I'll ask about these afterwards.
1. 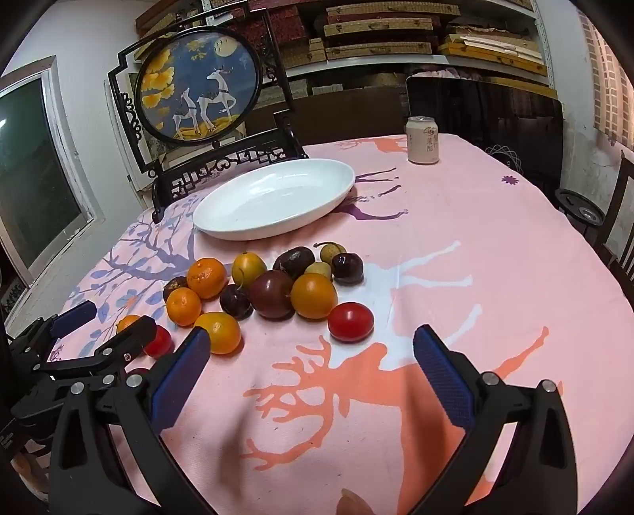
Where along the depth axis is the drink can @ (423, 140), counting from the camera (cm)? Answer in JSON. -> {"value_cm": 38.2}
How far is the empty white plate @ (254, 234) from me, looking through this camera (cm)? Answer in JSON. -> {"value_cm": 27.0}
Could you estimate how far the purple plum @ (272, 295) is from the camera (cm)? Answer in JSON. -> {"value_cm": 19.1}
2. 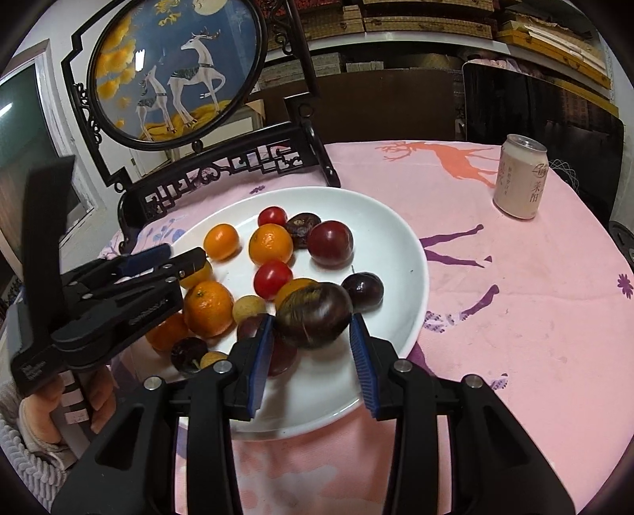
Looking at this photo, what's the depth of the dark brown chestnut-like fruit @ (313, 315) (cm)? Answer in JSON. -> {"value_cm": 11.1}
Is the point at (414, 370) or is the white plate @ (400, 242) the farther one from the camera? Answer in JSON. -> {"value": "white plate @ (400, 242)"}
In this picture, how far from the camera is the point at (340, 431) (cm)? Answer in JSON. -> {"value_cm": 11.9}
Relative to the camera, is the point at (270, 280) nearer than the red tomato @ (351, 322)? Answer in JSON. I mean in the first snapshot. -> {"value": false}
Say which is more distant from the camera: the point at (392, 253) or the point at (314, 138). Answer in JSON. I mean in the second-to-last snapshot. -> {"value": "point at (314, 138)"}
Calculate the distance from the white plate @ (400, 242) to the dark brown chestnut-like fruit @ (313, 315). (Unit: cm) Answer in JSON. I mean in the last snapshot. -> {"value_cm": 11.2}
